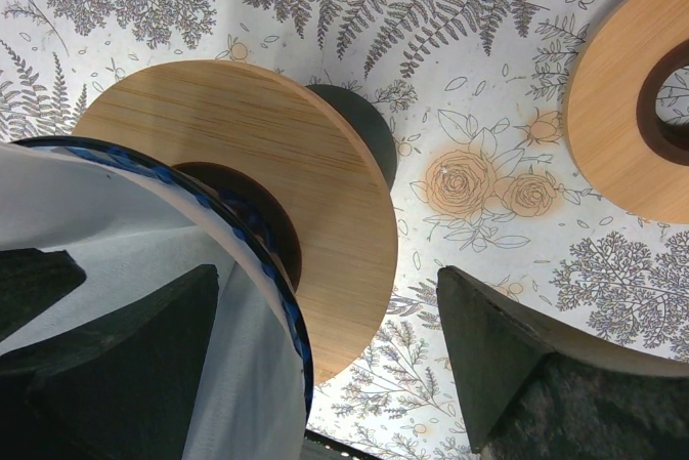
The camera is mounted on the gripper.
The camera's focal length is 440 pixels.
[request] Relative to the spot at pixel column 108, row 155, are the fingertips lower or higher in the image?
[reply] Lower.
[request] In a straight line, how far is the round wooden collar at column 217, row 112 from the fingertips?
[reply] 6.2 centimetres.
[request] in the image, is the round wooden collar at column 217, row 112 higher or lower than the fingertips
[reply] Higher.
